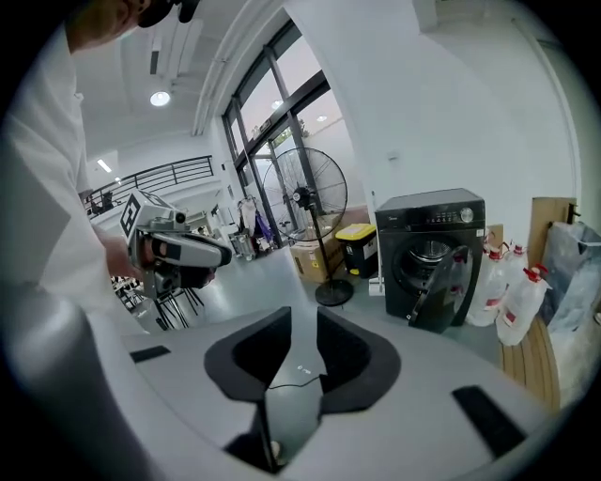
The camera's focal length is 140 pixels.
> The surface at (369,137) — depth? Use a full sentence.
The z-distance from the camera to the surface at (369,137) is 1.191 m.
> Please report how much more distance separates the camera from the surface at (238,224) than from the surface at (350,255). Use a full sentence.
Measured from the camera, the surface at (238,224) sits behind the surface at (350,255) by 2.718 m.
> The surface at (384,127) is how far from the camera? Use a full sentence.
Along the camera's viewing axis, the surface at (384,127) is 1.051 m out.
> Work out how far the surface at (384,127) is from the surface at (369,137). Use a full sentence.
The real-world distance between the surface at (384,127) and the surface at (369,137) is approximately 0.184 m.
